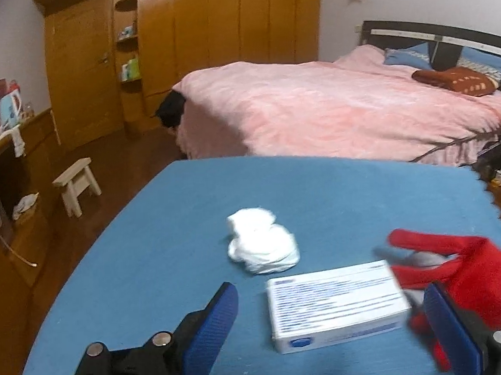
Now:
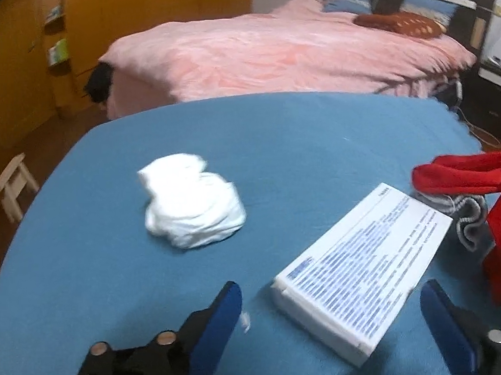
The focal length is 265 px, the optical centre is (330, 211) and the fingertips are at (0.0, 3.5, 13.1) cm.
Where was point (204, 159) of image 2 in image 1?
[274, 213]
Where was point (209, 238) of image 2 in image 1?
[272, 269]
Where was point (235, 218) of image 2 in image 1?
[292, 258]
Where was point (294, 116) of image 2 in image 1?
[342, 182]
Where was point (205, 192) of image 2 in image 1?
[274, 238]
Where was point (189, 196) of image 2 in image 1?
[262, 239]
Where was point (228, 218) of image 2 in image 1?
[287, 258]
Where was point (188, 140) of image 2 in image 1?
[260, 192]
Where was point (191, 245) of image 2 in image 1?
[259, 272]
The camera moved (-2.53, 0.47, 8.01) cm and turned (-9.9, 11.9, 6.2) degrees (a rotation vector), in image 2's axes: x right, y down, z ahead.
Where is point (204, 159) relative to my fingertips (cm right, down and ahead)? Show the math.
Match in image 1: (274, 213)
Lens distortion: too large to triangulate
Estimated depth ≈ 22.7 cm
Right of the camera ≈ -11.9 cm
Down from the camera ≈ -5.0 cm
Offset = (right, down, depth) - fingertips = (-11.9, -5.0, 22.7) - (0.0, 3.5, 13.1) = (-11.9, -8.5, 9.6) cm
Between the fingers? no
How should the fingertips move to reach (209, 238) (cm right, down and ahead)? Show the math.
Match in image 1: (272, 269)
Lens distortion: small
With the camera's turn undone = (272, 269) rotated by (9.9, -11.9, -6.2) degrees = (218, 234)
Shift in x = 218 - 209 = 9 px, too small to triangulate
Estimated depth ≈ 15.2 cm
Right of the camera ≈ -7.6 cm
Down from the camera ≈ 1.7 cm
Offset = (right, down, depth) - fingertips = (-7.6, 1.7, 15.2) - (0.0, 3.5, 13.1) = (-7.6, -1.8, 2.1) cm
Between the fingers? no
